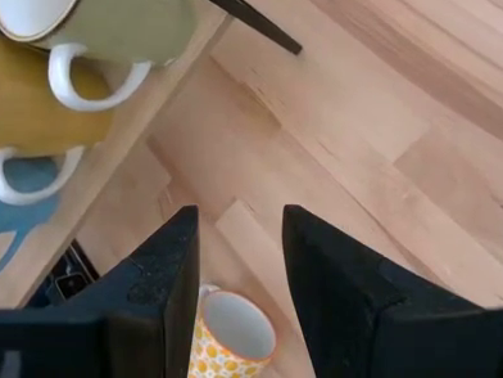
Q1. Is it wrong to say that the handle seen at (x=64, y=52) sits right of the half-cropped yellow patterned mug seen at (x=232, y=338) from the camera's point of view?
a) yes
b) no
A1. a

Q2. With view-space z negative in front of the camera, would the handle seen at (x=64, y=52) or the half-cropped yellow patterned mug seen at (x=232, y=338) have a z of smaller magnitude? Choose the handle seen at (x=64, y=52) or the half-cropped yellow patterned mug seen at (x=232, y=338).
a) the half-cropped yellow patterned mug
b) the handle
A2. b

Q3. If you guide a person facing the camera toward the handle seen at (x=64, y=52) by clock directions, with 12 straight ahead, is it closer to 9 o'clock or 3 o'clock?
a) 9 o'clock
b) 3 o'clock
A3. b

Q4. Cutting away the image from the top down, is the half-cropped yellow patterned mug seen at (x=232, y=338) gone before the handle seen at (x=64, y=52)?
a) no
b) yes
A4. a

